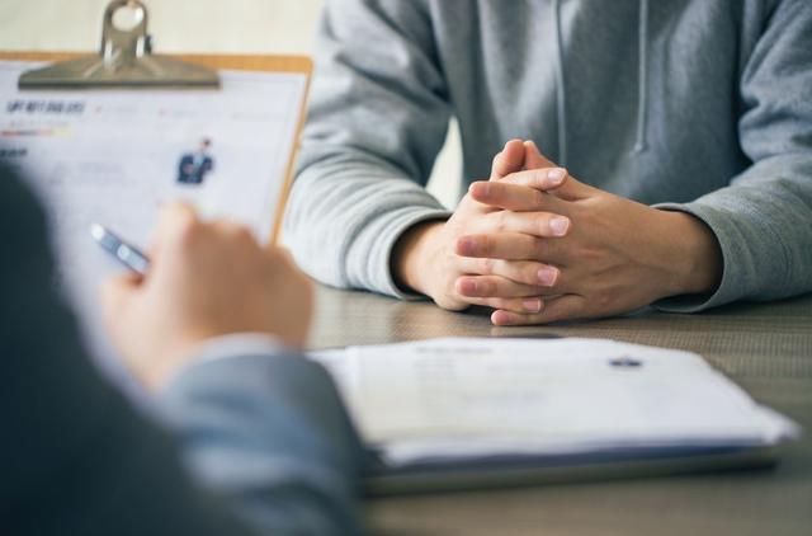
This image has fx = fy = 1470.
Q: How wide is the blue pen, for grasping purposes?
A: Just about 0.4 inches.
